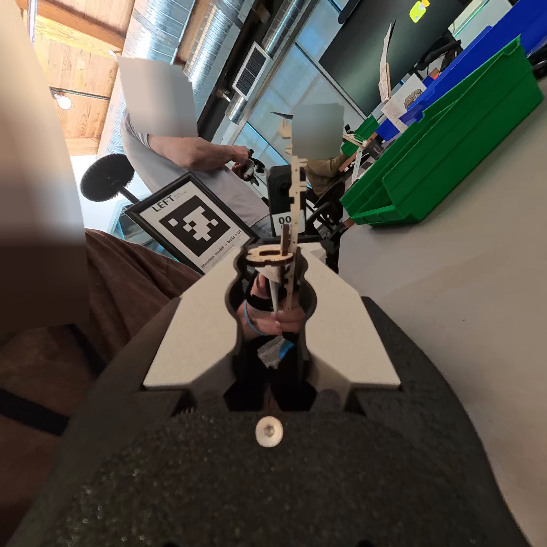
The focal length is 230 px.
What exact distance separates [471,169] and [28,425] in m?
0.653

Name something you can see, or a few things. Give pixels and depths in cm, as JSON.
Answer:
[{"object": "small round wooden disc", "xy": [266, 257], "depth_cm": 14.4}, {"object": "strip", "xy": [296, 189], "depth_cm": 12.6}, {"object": "brown sleeve", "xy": [133, 281], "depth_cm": 36.9}, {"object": "short dark wooden peg", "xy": [285, 240], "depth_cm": 13.6}]

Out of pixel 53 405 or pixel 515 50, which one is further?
pixel 515 50

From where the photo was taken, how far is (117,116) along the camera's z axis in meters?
2.598

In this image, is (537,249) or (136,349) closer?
(136,349)

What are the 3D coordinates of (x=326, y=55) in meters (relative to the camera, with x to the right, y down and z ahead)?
(0.684, -2.821, 2.969)

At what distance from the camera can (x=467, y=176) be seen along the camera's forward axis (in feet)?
1.245

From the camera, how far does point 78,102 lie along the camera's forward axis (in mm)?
2657

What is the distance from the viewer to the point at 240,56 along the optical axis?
3878mm

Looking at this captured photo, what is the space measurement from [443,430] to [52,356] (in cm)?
34.9

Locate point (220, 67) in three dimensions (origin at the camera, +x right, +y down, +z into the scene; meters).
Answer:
(-0.672, -2.626, 2.932)

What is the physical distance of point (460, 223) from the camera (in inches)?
11.93

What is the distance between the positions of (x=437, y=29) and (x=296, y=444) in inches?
161.62

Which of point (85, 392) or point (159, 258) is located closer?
point (85, 392)

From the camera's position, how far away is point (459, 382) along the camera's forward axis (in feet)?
0.557

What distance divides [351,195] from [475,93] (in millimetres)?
259

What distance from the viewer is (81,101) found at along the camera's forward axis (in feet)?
8.772

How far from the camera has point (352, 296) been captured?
9.4cm
